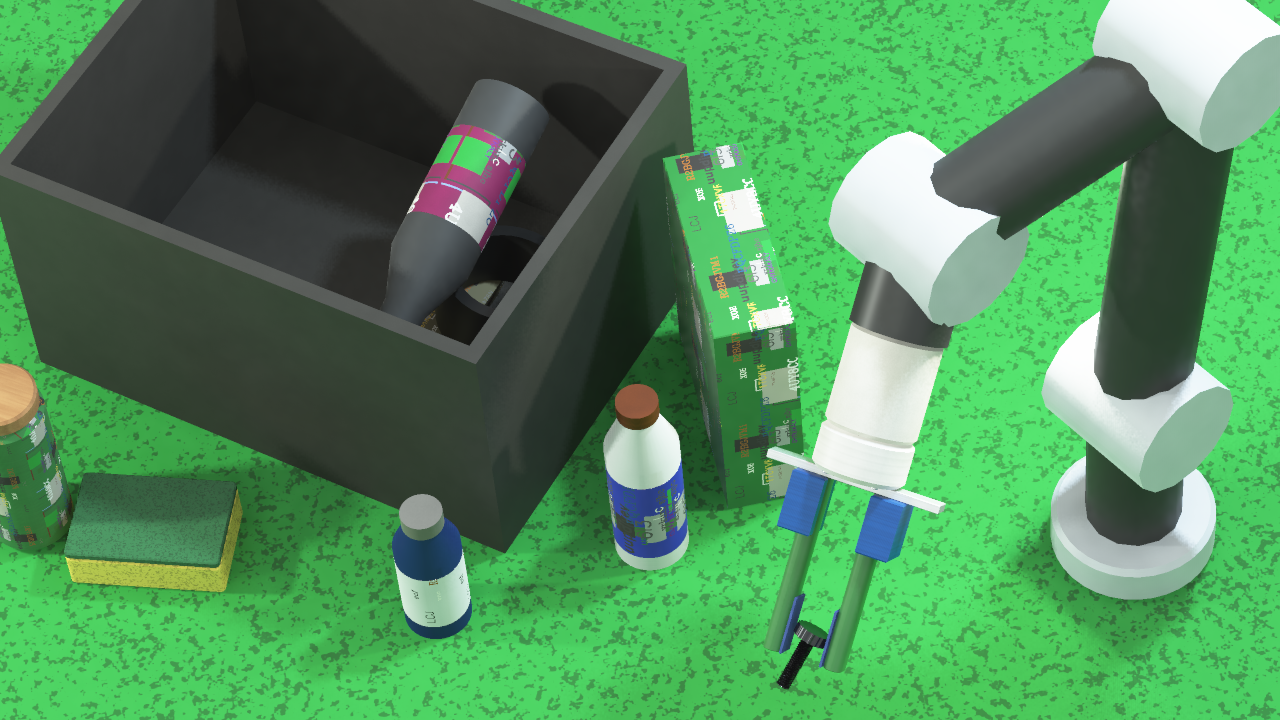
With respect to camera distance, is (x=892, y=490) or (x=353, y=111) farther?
(x=353, y=111)

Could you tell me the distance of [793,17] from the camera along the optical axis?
11.456 ft

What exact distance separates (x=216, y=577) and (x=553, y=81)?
436 millimetres

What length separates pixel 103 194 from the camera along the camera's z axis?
3299mm

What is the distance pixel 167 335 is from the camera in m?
3.202

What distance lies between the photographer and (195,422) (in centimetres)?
327.8

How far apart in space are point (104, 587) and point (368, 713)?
0.743 ft

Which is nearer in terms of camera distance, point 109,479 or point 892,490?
point 892,490

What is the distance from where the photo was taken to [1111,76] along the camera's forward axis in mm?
2795

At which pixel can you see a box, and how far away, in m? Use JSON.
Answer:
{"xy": [734, 321], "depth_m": 3.054}

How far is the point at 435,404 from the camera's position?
3.085 m

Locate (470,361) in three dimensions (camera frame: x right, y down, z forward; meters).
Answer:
(-0.115, 0.001, 3.021)

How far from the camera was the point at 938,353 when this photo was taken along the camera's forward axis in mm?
2888

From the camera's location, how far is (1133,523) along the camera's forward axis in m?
3.096

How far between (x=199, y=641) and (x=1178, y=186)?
791 millimetres

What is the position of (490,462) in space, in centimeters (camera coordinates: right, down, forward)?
(-10.4, 7.1, 310.6)

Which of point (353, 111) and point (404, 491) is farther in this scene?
point (353, 111)

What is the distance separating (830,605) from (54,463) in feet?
1.832
